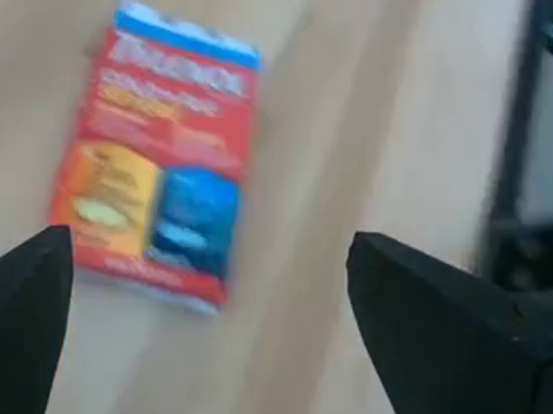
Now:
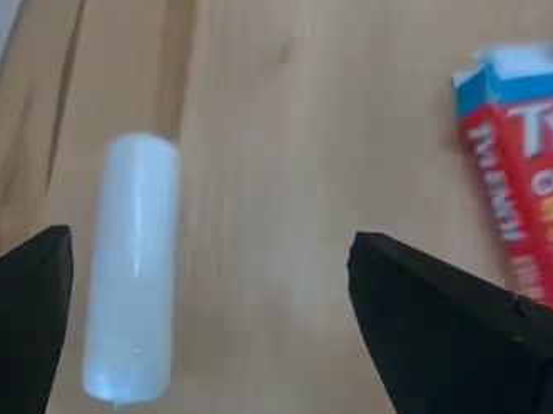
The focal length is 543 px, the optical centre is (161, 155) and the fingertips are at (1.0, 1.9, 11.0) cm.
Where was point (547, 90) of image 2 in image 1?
[145, 31]
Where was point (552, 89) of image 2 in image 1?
[148, 32]
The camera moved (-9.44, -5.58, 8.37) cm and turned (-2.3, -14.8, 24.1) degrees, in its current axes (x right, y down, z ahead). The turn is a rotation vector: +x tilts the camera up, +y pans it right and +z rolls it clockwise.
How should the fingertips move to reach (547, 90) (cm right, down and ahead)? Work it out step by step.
In image 1: (145, 31)
Lens distortion: small
Without the rotation = (145, 31) rotated by (2.3, 14.8, -24.1) degrees = (228, -5)
Shift in x = 228 - 547 = -319 px
Pixels from centre = 228 - 161 = 67 px
Depth = (focal length * move right - pixels from centre * move ahead) / shift = (543 * (-9.44) - 67 * 8.37) / (-319) = (-5125.92 - 560.79) / (-319) = -5686.71 / (-319) = 17.8 cm
Right of the camera = (x - centre x) * depth / focal length = (547 - 161) * 17.8 / 543 = 12.7 cm
Down from the camera = (y - centre y) * depth / focal length = (90 - 155) * 17.8 / 543 = -2.1 cm
Offset = (right, down, depth) - fingertips = (12.7, -2.1, 17.8) - (1.0, 1.9, 11.0) = (11.7, -4.0, 6.8) cm
Would closing now pinch that exact spot? no
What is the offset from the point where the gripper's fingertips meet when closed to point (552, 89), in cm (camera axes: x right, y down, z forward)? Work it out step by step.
In image 1: (148, 32)
Lens distortion: small
Without the rotation = (148, 32) rotated by (2.3, 14.8, -24.1) degrees = (231, -6)
Shift in x = 231 - 552 = -321 px
Pixels from centre = 231 - 161 = 70 px
Depth = (focal length * move right - pixels from centre * move ahead) / shift = (543 * (-9.44) - 70 * 8.37) / (-321) = (-5125.92 - 585.9) / (-321) = -5711.82 / (-321) = 17.8 cm
Right of the camera ≈ 13.0 cm
Down from the camera ≈ -2.2 cm
Offset = (right, down, depth) - fingertips = (13.0, -2.2, 17.8) - (1.0, 1.9, 11.0) = (12.0, -4.1, 6.8) cm
Would closing now pinch that exact spot? no
